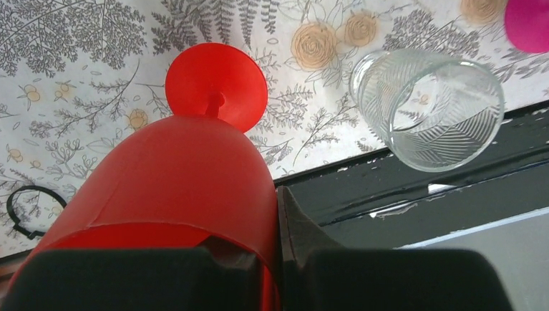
the surface at (285, 181) camera range (m)	0.32
proximity winner the surface at (254, 247) vs the surface at (197, 27)	surface at (254, 247)
viewer distance to the surface at (206, 206) (m)	0.08
